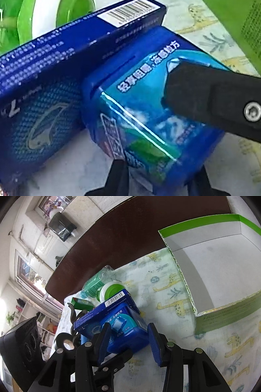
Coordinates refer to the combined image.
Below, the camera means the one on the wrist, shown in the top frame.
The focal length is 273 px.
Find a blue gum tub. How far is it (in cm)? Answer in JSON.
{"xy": [149, 115], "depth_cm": 10.0}
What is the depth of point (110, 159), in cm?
13.8
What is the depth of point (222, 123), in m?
0.076
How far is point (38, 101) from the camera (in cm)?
9.3
